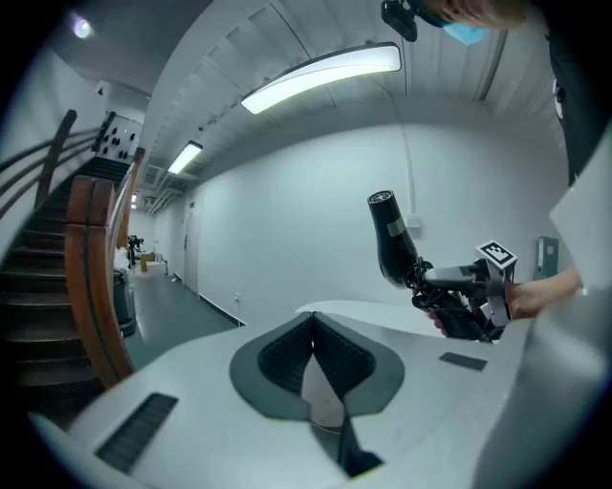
Query: depth from camera for the point at column 337, row 254
Result: Approx. 1.099 metres
Query: What's the distance from my viewpoint to the point at column 349, row 192?
Result: Approx. 1.077 metres
Query: If you measured straight from the point at column 207, row 133 to the point at column 263, row 118 with a ruler, what would you get?
Result: Approx. 0.876 metres
Query: Check which of the point at column 263, row 118 and the point at column 324, row 133 is farther from the camera.
Result: The point at column 263, row 118
Query: Please give distance of the point at column 337, row 254 from the point at column 324, row 133.
Result: Approx. 1.175 metres
Query: Which one is deeper in the image, the point at column 407, row 290 or the point at column 207, row 133?
Result: The point at column 207, row 133
Query: How far is the point at column 310, row 303 from me, looking through this camera?
Result: Approx. 1.175 metres
